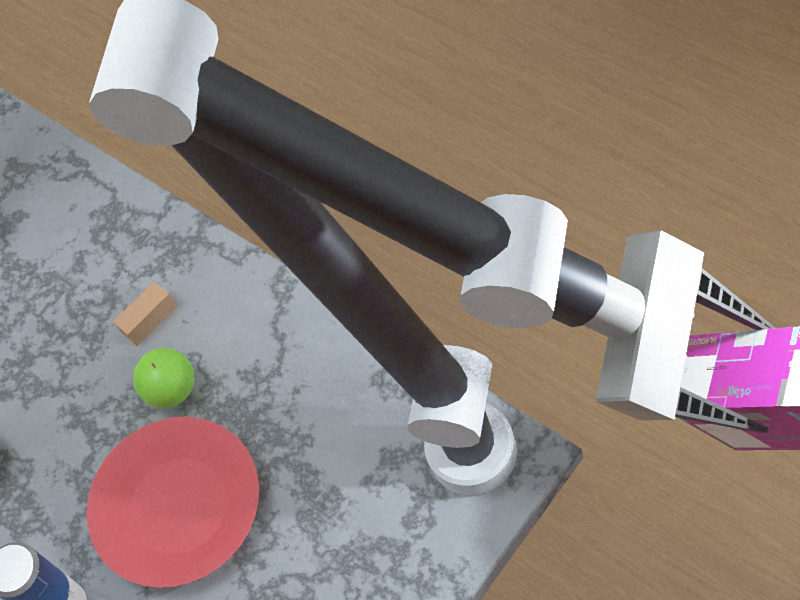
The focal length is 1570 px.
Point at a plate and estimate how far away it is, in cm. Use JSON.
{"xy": [172, 502], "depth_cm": 160.0}
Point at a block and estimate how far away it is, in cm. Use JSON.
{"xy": [145, 313], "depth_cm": 167.7}
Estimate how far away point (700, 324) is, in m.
2.555
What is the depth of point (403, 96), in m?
2.867
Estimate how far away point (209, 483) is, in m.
1.602
